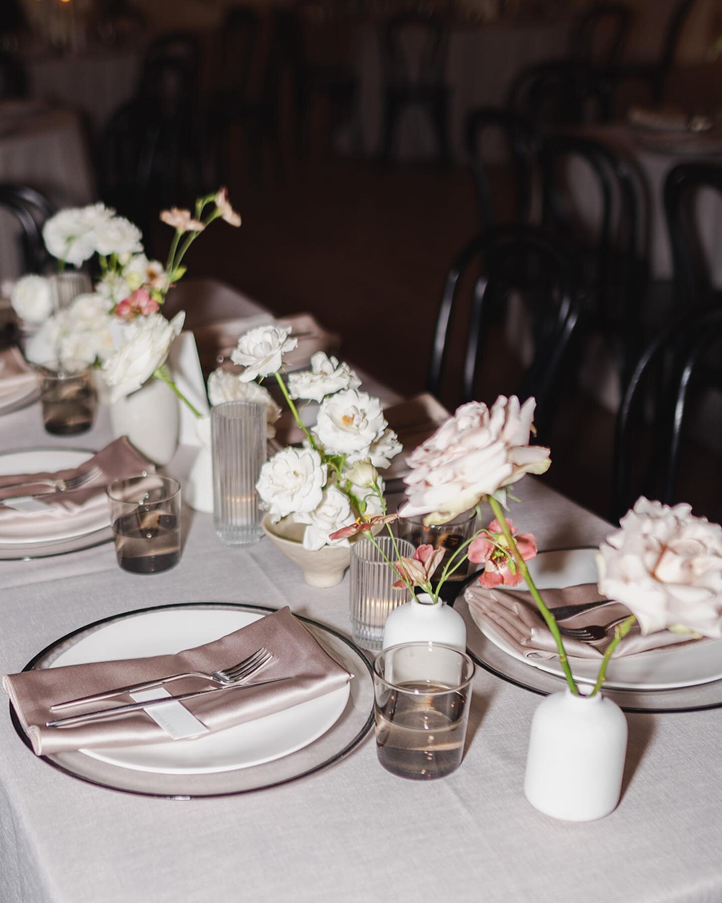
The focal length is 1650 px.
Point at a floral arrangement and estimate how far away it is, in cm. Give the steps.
Pixel: (116, 294)
Opposite edges: (68, 357), (222, 188)
Size in the image = sqrt((222 - 68)^2 + (357 - 188)^2) = 229 px
Actual size: about 29.4 cm
Distance from the camera = focal length * actual size / size in the image = 1650 * 29.4 / 229 = 211.8 cm
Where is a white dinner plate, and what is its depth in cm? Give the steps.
Pixel: (214, 744)
Opposite edges: (81, 638), (306, 744)
Size in the image = sqrt((306 - 81)^2 + (744 - 638)^2) = 249 px
Actual size: about 21.4 cm
Distance from the camera = focal length * actual size / size in the image = 1650 * 21.4 / 249 = 141.8 cm
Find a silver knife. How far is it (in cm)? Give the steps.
Pixel: (150, 703)
Opposite edges: (45, 726), (289, 677)
Size in the image = sqrt((289 - 45)^2 + (726 - 677)^2) = 249 px
Actual size: about 21.1 cm
Distance from the camera = focal length * actual size / size in the image = 1650 * 21.1 / 249 = 139.8 cm
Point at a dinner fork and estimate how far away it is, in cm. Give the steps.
Pixel: (213, 676)
Opposite edges: (50, 707), (273, 656)
Size in the image = sqrt((273 - 50)^2 + (707 - 656)^2) = 229 px
Actual size: about 20.3 cm
Distance from the camera = focal length * actual size / size in the image = 1650 * 20.3 / 229 = 146.3 cm
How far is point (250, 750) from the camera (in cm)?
139.0
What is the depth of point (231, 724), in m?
1.41
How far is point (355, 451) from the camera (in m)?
1.53
